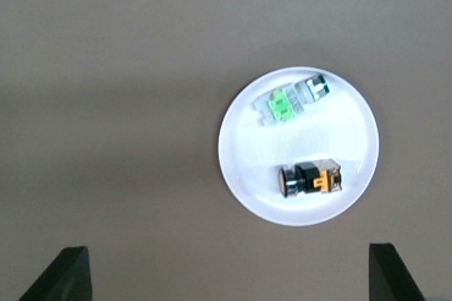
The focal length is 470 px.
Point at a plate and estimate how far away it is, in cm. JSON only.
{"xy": [335, 129], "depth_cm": 55.7}
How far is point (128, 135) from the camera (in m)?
0.552
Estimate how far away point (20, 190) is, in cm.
55.4
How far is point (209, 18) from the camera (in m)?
0.543
